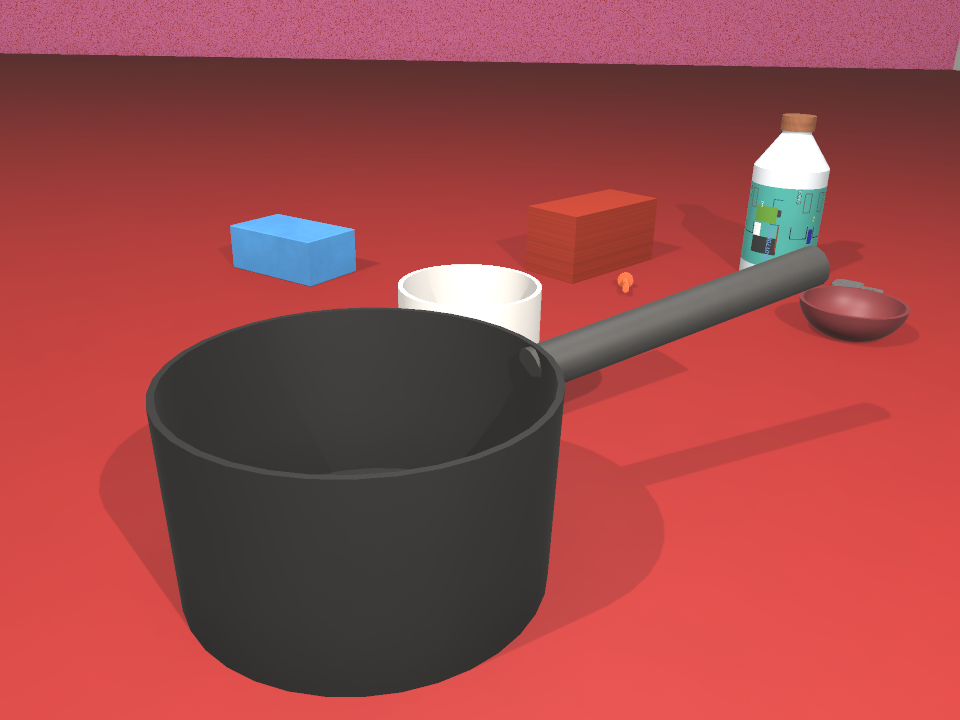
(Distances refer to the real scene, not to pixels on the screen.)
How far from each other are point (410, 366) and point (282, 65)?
3.312m

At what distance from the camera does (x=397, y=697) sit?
31.4 centimetres

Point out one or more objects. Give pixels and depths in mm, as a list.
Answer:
- bowl (856, 307): 700 mm
- bottle (786, 194): 768 mm

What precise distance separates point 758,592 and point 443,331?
0.192m

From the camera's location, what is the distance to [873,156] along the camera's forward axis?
5.011 feet

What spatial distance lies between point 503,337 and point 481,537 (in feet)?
0.412

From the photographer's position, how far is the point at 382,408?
44.7 centimetres

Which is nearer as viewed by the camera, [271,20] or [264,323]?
[264,323]

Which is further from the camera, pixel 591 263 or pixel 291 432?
pixel 591 263

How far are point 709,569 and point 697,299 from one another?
0.128 m

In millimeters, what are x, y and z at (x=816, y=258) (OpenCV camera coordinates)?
(173, -52, 433)

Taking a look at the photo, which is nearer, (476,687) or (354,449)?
(476,687)

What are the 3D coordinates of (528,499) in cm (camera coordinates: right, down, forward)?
(1.8, 5.3, 31.9)

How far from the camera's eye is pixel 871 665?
334 millimetres

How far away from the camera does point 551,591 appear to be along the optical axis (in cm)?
37.2

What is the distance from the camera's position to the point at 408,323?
429mm

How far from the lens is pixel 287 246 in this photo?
2.506 feet

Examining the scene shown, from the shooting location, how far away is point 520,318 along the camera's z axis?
495 mm
